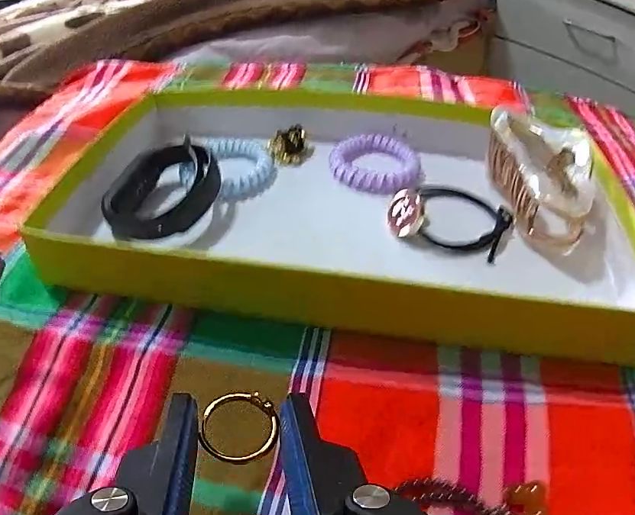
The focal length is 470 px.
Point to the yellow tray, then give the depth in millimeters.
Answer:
(345,306), 166 millimeters

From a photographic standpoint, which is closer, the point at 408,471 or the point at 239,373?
the point at 408,471

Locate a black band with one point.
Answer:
(162, 191)

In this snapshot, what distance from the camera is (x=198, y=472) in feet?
0.440

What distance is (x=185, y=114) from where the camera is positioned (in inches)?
11.22

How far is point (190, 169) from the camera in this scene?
24.2cm

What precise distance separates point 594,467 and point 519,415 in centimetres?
3.6

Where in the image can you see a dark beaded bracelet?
(445, 497)

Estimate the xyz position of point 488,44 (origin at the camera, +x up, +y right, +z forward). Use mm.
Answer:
(425, 358, 835)

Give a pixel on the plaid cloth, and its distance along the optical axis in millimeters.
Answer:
(582,436), 143 millimeters

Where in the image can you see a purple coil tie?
[374, 159]

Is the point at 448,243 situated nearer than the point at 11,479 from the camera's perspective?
No

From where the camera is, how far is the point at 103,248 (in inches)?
6.53

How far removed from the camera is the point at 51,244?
171 mm

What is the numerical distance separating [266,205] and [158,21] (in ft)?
1.423

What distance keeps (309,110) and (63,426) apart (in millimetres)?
217

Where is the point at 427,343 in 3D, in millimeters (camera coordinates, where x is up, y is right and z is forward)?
(-32, 42, 174)

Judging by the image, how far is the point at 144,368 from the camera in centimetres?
16.1

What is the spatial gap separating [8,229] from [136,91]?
17.3cm

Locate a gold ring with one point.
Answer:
(238,429)

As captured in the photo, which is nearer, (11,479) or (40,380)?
(11,479)

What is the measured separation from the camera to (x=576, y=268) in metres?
0.204

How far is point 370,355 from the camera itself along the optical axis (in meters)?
0.169
